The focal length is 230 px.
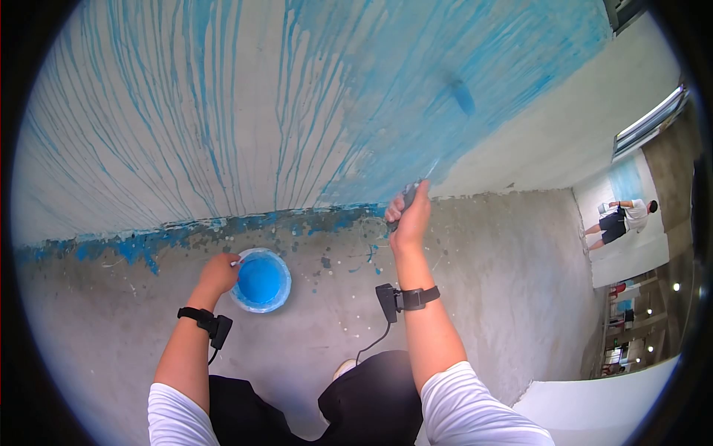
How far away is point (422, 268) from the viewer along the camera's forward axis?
373 mm

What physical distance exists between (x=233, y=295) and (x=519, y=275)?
1675 mm

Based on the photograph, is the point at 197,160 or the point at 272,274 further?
the point at 272,274

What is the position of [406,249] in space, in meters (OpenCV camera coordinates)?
(0.078, 0.063, 0.375)

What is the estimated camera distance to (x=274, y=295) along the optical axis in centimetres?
61.7

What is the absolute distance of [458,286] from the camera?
988 millimetres

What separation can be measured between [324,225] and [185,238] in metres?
0.51

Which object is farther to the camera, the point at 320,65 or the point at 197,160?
the point at 197,160

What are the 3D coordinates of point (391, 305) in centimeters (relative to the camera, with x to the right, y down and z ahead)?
(5.5, 16.4, 37.8)

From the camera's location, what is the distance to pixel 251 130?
0.35m

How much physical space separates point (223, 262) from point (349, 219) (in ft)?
1.78

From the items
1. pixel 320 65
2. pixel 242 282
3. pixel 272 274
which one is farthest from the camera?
pixel 272 274

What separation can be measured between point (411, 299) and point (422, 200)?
0.17 metres

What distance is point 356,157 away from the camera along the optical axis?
1.801ft

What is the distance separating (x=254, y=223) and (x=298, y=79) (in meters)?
0.57

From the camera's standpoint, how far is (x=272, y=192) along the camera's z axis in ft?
2.00

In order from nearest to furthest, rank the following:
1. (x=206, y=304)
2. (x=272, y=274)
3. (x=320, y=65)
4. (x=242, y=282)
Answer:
(x=320, y=65)
(x=206, y=304)
(x=242, y=282)
(x=272, y=274)

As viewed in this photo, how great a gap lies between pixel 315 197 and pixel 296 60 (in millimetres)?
508

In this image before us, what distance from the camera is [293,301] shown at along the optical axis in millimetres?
693

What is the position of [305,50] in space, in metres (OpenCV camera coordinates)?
(-0.069, -0.206, 0.234)

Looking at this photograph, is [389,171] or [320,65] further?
[389,171]

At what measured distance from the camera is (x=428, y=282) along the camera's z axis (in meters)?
0.37

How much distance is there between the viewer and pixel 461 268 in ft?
3.40
